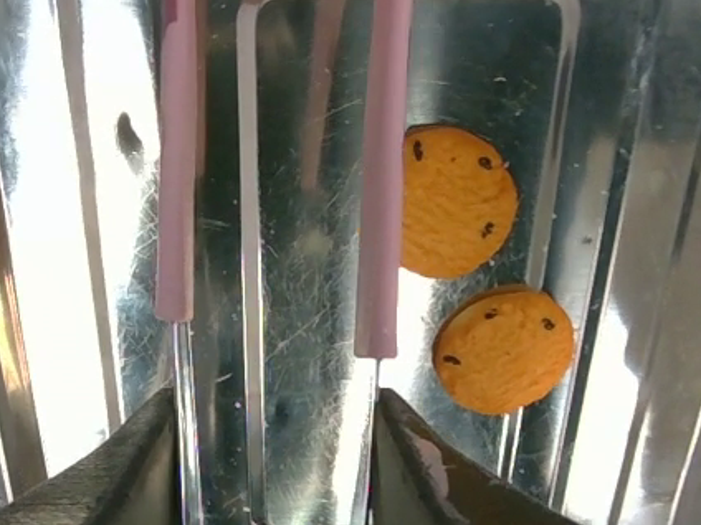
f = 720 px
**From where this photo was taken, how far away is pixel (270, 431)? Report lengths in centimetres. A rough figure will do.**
23 cm.

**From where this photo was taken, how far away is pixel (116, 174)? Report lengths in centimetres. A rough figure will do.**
19 cm.

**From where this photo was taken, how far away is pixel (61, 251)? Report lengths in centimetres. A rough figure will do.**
20 cm.

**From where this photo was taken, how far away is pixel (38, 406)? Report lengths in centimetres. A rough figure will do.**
21 cm.

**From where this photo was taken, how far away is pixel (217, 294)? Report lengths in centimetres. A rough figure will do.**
21 cm.

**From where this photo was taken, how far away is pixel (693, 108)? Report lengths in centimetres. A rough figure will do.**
21 cm.

